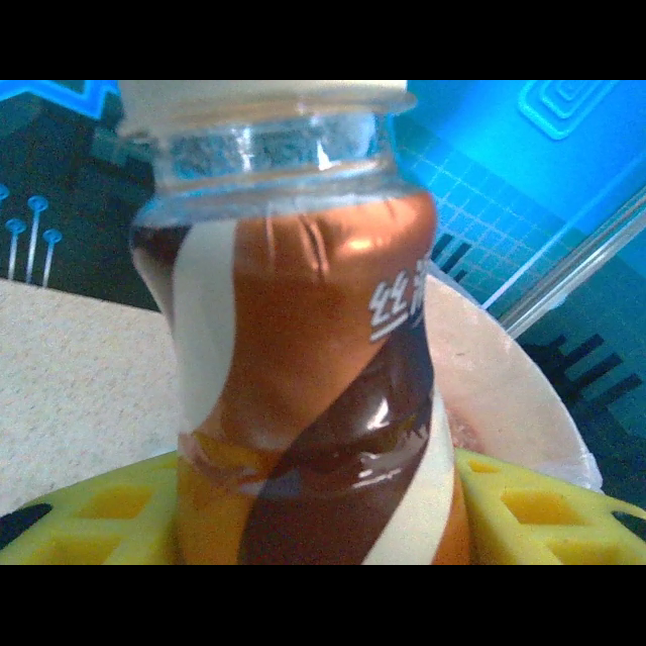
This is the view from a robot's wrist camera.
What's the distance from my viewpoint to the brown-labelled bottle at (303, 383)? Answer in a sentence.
I'd estimate 0.053 metres.
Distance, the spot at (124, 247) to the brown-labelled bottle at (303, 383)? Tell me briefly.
0.532 metres
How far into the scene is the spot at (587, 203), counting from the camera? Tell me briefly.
Depth: 0.630 metres.
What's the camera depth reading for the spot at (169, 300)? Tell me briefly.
Somewhere near 0.056 metres.
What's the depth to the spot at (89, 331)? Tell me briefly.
Maybe 0.511 metres.
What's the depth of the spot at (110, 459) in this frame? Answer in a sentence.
The depth is 0.419 metres.
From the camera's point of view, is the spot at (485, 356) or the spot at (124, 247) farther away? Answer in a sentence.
I think the spot at (124, 247).
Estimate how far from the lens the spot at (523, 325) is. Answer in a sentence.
It's roughly 0.773 metres from the lens.
